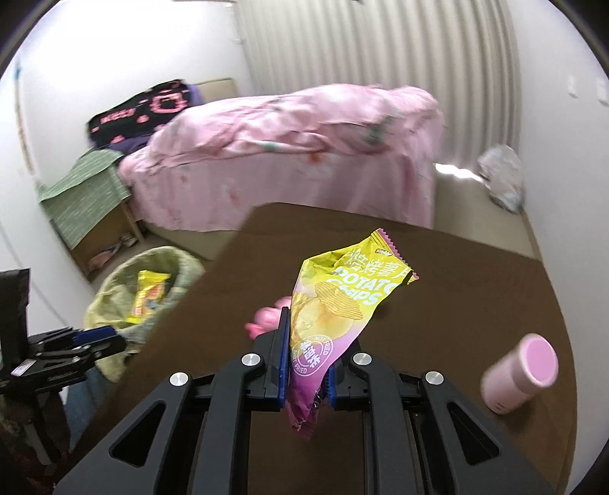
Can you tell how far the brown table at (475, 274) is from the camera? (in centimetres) About 26 centimetres.
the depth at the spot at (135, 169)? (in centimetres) About 112 centimetres.
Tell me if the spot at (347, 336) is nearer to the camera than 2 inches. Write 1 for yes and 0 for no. 0
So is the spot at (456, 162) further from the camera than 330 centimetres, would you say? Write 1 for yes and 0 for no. 0
